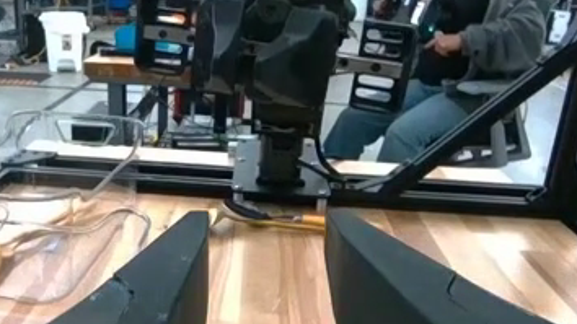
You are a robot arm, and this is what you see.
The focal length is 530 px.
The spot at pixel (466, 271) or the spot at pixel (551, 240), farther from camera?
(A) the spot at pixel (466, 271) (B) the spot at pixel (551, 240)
B
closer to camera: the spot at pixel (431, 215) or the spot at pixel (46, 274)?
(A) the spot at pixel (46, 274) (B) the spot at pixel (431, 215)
A
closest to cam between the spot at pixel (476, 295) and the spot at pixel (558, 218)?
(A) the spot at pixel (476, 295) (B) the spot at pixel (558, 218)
A
